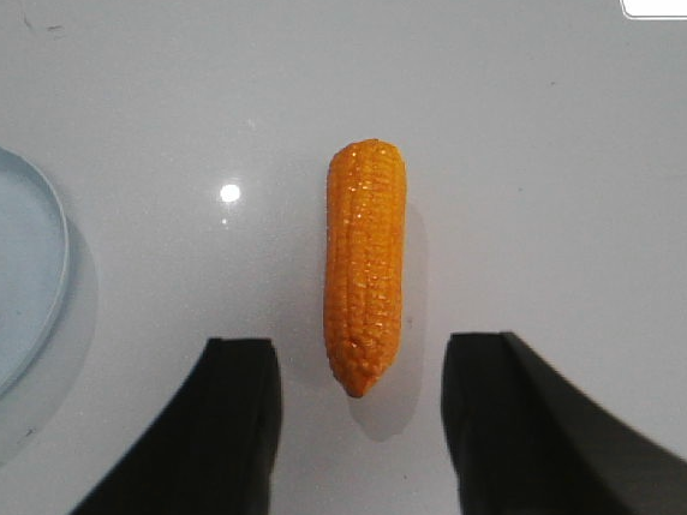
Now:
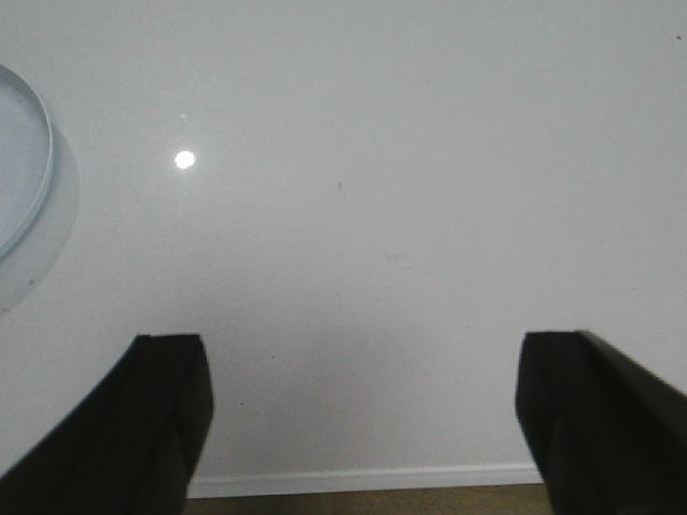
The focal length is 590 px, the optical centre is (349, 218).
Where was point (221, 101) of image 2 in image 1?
[270, 201]
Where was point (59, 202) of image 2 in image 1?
[73, 324]
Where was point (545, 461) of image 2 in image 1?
on the gripper
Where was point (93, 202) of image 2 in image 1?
[112, 326]
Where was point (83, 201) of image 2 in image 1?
[100, 324]
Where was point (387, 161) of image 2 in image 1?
[471, 287]
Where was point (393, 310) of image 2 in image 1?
hidden
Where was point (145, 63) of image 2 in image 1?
[185, 151]
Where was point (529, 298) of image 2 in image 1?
hidden
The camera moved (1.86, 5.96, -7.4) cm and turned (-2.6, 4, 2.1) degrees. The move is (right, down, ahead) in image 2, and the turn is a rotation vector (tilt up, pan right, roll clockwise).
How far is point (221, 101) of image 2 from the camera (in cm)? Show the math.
Same point in image 1: (270, 201)
Lens distortion: small
With the camera's turn undone = (270, 201) rotated by (2.6, -4, -2.1) degrees = (226, 177)
Disparity in y = 177 - 101 = 76 px
Pixels from centre = 177 - 218 = -41 px
Depth = (focal length × move down - pixels from centre × move ahead) / disparity = (590 × 5.96 - (-41) × (-7.4)) / 76 = (3516.4 - 303.4) / 76 = 3213 / 76 = 42.3 cm
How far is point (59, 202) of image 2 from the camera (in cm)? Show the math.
Same point in image 1: (73, 324)
Lens distortion: small
With the camera's turn undone = (73, 324) rotated by (2.6, -4, -2.1) degrees = (27, 311)
Disparity in y = 311 - 202 = 109 px
Pixels from centre = 311 - 218 = 93 px
Depth = (focal length × move down - pixels from centre × move ahead) / disparity = (590 × 5.96 - 93 × (-7.4)) / 109 = (3516.4 - (-688.2)) / 109 = 4204.6 / 109 = 38.6 cm
